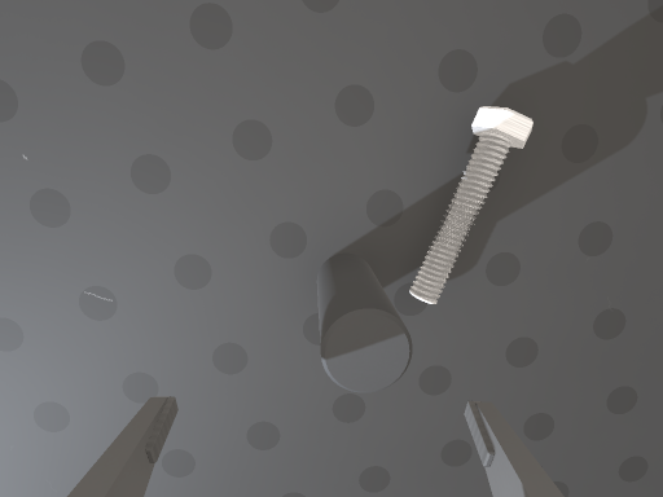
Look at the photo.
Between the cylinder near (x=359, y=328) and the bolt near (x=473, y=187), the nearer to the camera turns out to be the cylinder.
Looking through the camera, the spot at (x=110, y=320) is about 203mm away.
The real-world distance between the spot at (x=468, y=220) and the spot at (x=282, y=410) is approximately 151mm.
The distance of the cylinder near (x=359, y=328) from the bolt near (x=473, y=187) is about 100mm.
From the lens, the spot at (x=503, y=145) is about 176mm away.
